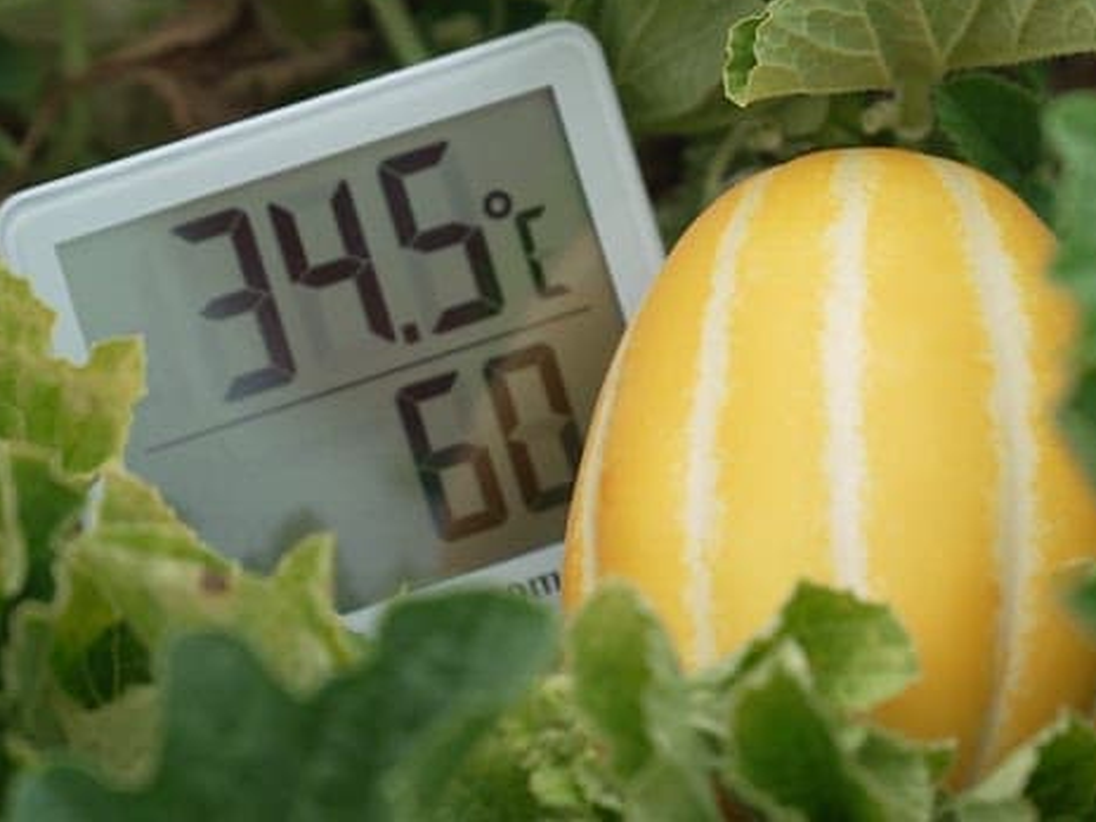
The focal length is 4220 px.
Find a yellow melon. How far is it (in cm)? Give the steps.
Location: (860, 438)
Edges: (719, 201), (1035, 726)
Span in pixels = √((1035 - 719)² + (726 - 201)²) = 613 px
True span ≈ 9.5 cm
Distance from the camera = focal length × true span / span in pixels = 4220 × 9.5 / 613 = 65.4 cm
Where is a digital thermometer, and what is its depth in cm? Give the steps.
Location: (367, 308)
Edges: (60, 350), (660, 246)
Span in pixels = √((660 - 60)² + (350 - 246)²) = 609 px
True span ≈ 10.7 cm
Distance from the camera = focal length × true span / span in pixels = 4220 × 10.7 / 609 = 74.1 cm
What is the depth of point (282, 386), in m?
0.744
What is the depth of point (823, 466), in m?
0.647
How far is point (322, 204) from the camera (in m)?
0.740
